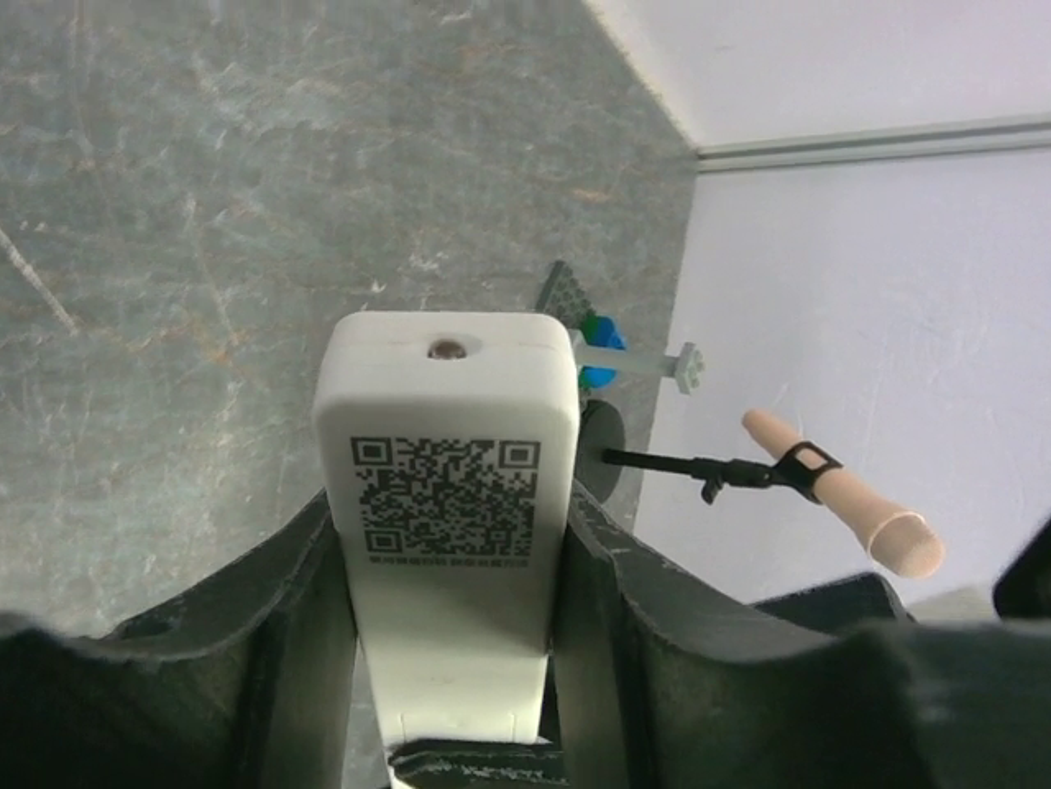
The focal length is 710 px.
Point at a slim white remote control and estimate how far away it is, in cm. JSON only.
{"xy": [445, 410], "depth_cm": 9.2}
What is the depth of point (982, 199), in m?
0.768
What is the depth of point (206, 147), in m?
0.378
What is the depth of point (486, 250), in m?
0.581
